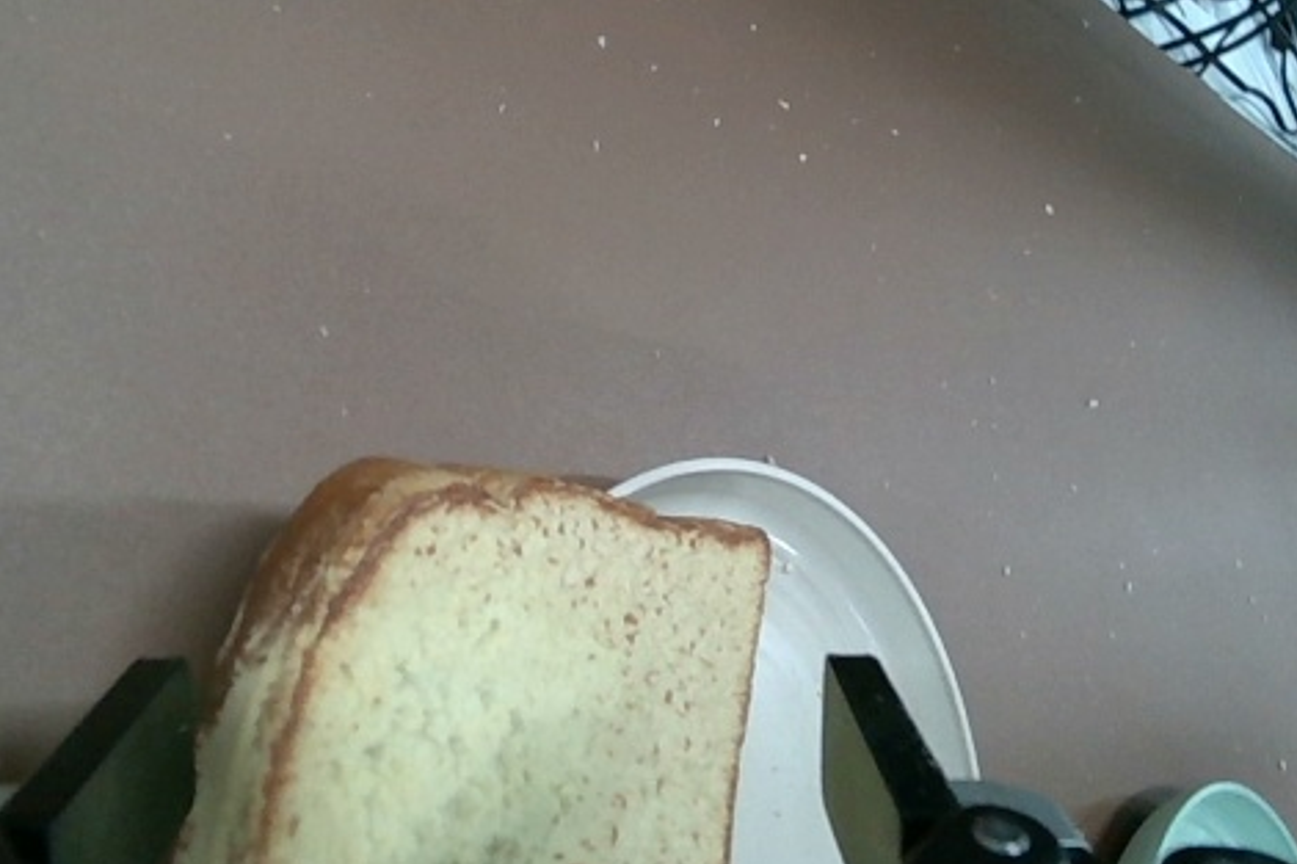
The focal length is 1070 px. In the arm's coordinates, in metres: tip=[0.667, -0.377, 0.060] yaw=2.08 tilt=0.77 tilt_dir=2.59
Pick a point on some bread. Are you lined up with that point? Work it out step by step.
Bread: at (514, 708)
Going straight down, the gripper lands at: (478, 674)
Offset right in the image ≈ 0.007 m
Offset up in the image ≈ -0.005 m
Image right, in the arm's axes = (cos(yaw), sin(yaw)) = (cos(2.08), sin(2.08)) = (-0.487, 0.873)
Image up, in the arm's axes = (-sin(yaw), cos(yaw)) = (-0.873, -0.487)
Move = offset right · image right + offset up · image up = 0.007 · (-0.487, 0.873) + (-0.005) · (-0.873, -0.487) = (0.001, 0.009) m
Target = tip + move = (0.667, -0.377) + (0.001, 0.009) = (0.668, -0.368) m
Distance to move = √(0.001² + 0.009²) = 0.009 m
Lined up (within 0.02 m)? 0.009 < 0.02, so yes
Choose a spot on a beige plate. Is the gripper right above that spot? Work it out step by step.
Beige plate: at (878, 608)
Going straight down, the gripper lands at: (478, 674)
Offset right in the image ≈ 0.174 m
Offset up in the image ≈ 0.002 m
Image right, in the arm's axes = (cos(yaw), sin(yaw)) = (cos(2.08), sin(2.08)) = (-0.487, 0.873)
Image up, in the arm's axes = (-sin(yaw), cos(yaw)) = (-0.873, -0.487)
Move = offset right · image right + offset up · image up = 0.174 · (-0.487, 0.873) + 0.002 · (-0.873, -0.487) = (-0.086, 0.151) m
Target = tip + move = (0.667, -0.377) + (-0.086, 0.151) = (0.581, -0.226) m
Distance to move = √((-0.086)² + 0.151²) = 0.174 m
Lined up (within 0.02 m)? 0.174 ≥ 0.02, so no
